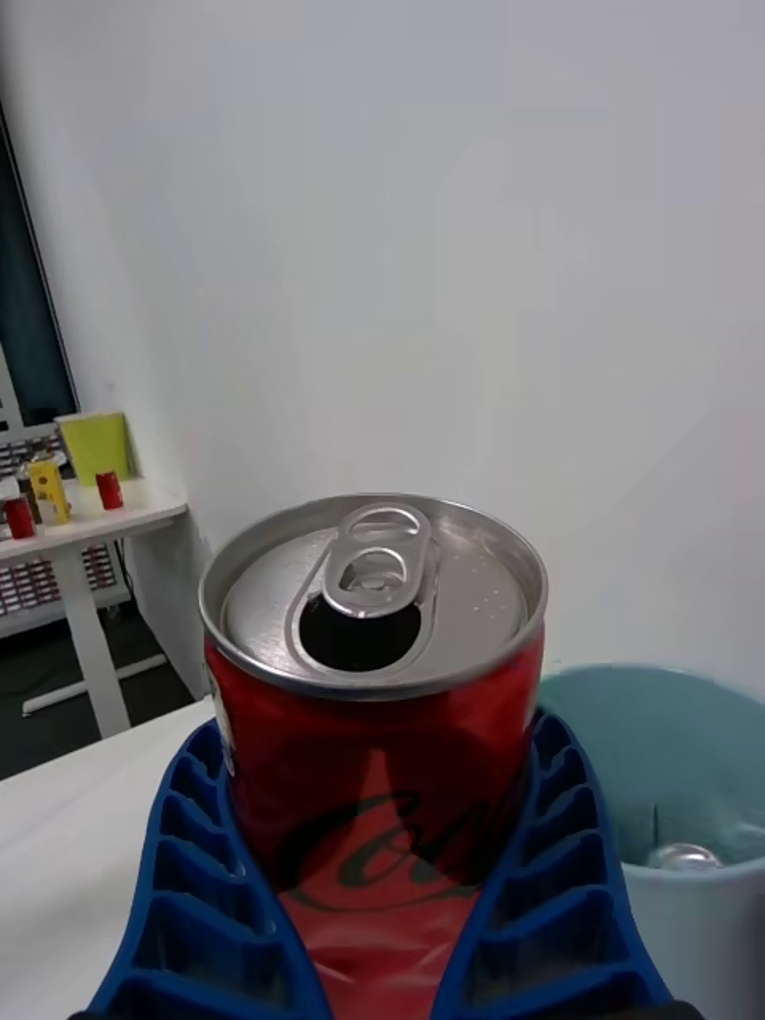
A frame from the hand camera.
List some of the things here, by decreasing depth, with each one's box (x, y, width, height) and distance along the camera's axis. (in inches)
1. yellow-green bin: [56, 413, 78, 73], 79.5 in
2. white table: [0, 480, 186, 256], 62.9 in
3. yellow bottle: [27, 461, 43, 63], 59.4 in
4. white table: [0, 698, 212, 322], 25.3 in
5. light blue bin: [540, 665, 225, 355], 14.8 in

